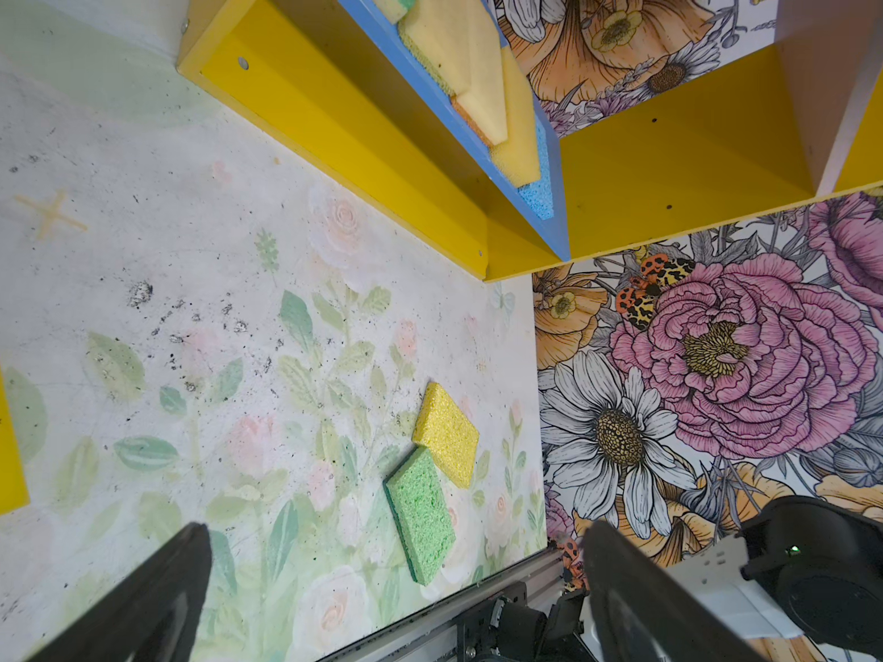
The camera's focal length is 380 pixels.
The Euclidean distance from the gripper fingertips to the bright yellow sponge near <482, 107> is 333 mm.
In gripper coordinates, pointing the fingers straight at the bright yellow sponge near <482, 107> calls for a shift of 76 mm to the right and 99 mm up.
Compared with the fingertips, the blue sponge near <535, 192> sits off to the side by 159 mm to the right.
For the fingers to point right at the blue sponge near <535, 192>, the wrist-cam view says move up.
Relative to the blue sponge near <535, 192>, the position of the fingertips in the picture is lower.
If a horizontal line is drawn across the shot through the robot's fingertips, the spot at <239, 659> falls below it.
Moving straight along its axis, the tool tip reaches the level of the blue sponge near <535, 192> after 385 mm.
